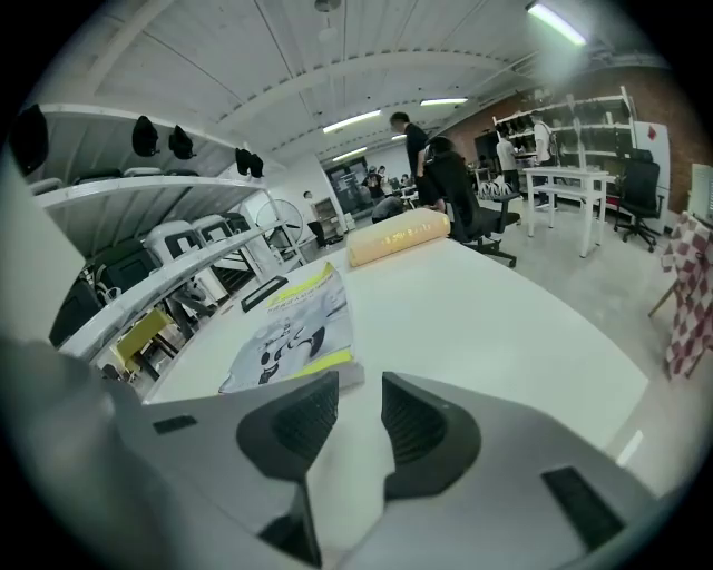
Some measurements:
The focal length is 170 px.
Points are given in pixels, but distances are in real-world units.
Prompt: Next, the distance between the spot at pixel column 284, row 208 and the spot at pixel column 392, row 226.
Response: 270.3 cm or so.

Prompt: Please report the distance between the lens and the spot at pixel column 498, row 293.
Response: 14.9 cm, roughly.

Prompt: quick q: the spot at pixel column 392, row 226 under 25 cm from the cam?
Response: nope

